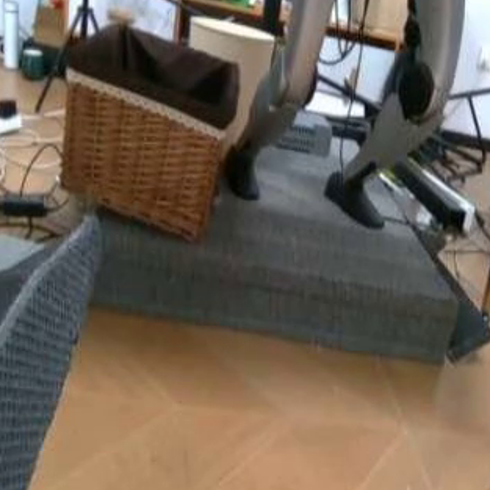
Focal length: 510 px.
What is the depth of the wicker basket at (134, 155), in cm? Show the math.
Real size ≈ 29.7 cm
Endpoints: (64, 128), (214, 186)
Size in pixels = √((214 - 64)² + (186 - 128)²) = 161 px
Distance from the camera = focal length × real size / size in pixels = 510 × 29.7 / 161 = 94.1 cm
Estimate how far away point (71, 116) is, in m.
0.954
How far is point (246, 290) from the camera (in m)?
1.001
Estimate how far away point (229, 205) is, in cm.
120.4
